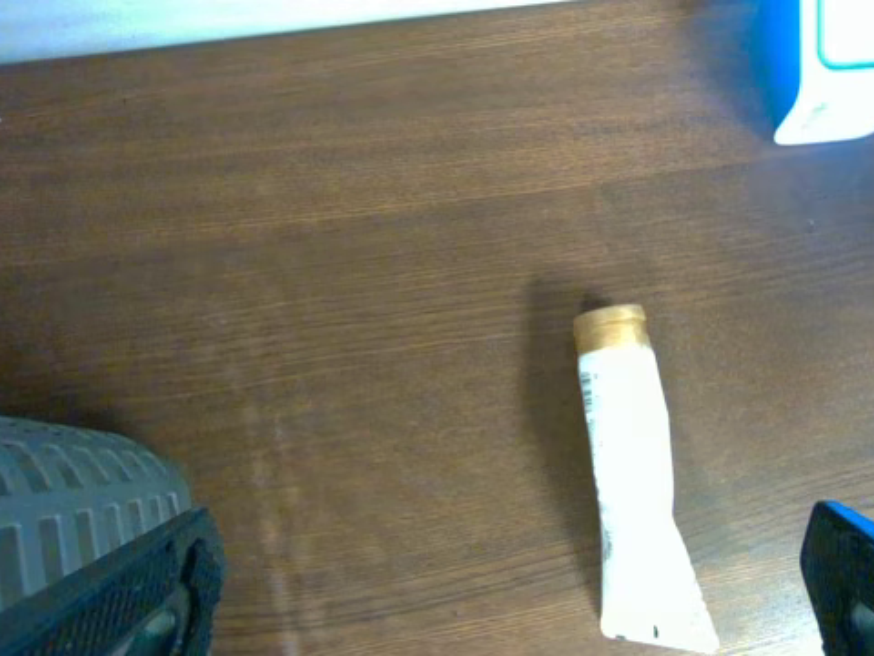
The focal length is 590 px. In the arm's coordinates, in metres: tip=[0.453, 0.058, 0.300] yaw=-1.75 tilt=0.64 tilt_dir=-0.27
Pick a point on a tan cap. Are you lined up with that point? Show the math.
Tan cap: at (610, 327)
Going straight down, the gripper lands at: (486, 460)
Error right in the image ≈ 0.078 m
Error up in the image ≈ 0.086 m
Image right, in the arm's axes = (cos(yaw), sin(yaw)) = (cos(-1.75), sin(-1.75)) = (-0.178, -0.984)
Image up, in the arm's axes = (-sin(yaw), cos(yaw)) = (0.984, -0.178)
Move = error right × image right + error up × image up = 0.078 × (-0.178, -0.984) + 0.086 × (0.984, -0.178) = (0.071, -0.092) m
Target = tip + move = (0.453, 0.058) + (0.071, -0.092) = (0.524, -0.034) m
Distance to move = √(0.071² + (-0.092)²) = 0.116 m
Lined up (within 0.02 m)? 0.116 ≥ 0.02, so no
